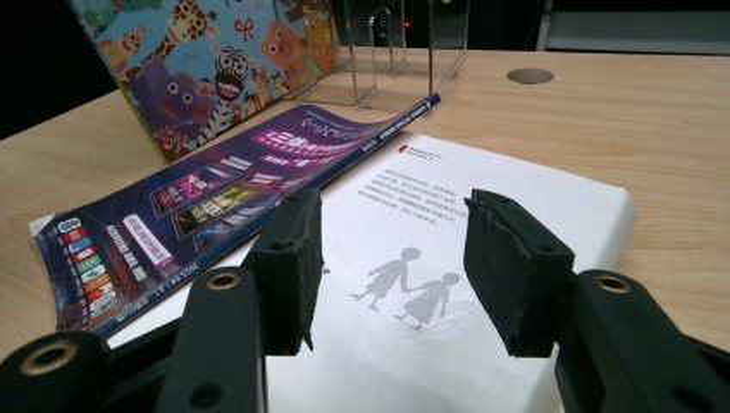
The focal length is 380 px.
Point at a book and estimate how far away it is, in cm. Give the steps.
Location: (128, 245)
Edge pixels: (52, 287), (386, 140)
Size in pixels = sqrt((386 - 52)^2 + (287 - 140)^2) = 365 px
Actual size ≈ 22.0 cm
Distance from the camera = focal length * actual size / size in pixels = 380 * 22.0 / 365 = 22.9 cm
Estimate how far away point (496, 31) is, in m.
1.536
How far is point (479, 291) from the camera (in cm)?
9.6
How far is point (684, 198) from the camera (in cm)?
23.7
